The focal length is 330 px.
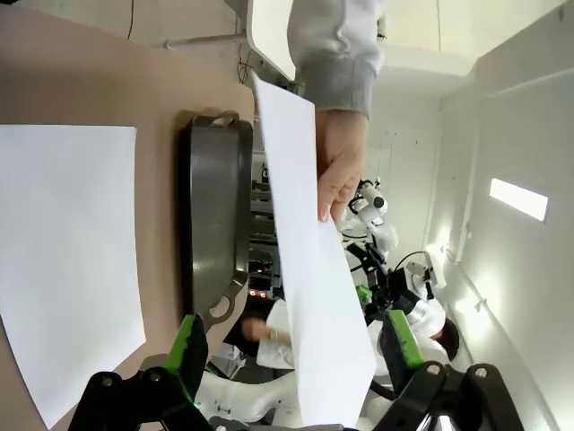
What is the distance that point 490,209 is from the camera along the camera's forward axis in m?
2.87

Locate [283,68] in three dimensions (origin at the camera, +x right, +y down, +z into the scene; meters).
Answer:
(-0.003, -0.543, 1.093)

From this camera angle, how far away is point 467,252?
3382mm

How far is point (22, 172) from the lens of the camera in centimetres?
20.7

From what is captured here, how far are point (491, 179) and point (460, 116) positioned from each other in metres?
1.33

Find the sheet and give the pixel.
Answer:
(67,260)

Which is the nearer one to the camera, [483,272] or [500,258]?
[500,258]

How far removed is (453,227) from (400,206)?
1.29 metres

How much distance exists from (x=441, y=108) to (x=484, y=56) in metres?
1.70

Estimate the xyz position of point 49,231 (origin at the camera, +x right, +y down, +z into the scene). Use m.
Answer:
(-0.219, 0.012, 0.245)

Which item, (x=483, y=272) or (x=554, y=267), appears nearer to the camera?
(x=554, y=267)

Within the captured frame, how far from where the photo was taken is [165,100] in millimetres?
410

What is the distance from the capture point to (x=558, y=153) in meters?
1.69

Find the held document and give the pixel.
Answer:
[314, 297]

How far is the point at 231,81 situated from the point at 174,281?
0.41m

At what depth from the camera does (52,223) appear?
248mm

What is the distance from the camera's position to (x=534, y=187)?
2037 millimetres

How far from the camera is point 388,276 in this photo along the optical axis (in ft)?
1.98

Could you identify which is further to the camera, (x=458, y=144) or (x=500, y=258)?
(x=458, y=144)
